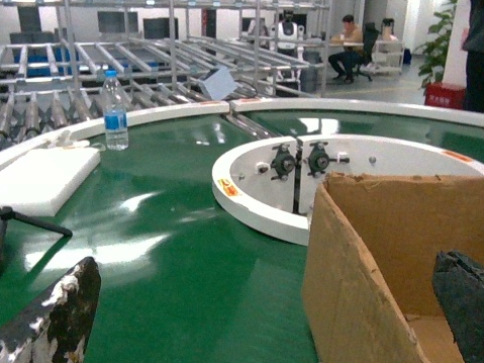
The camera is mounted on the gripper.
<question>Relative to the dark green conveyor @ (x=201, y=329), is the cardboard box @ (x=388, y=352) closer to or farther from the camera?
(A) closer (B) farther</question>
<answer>(A) closer</answer>
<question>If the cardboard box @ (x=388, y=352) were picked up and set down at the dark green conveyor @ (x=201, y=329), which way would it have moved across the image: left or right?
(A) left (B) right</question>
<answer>(A) left</answer>
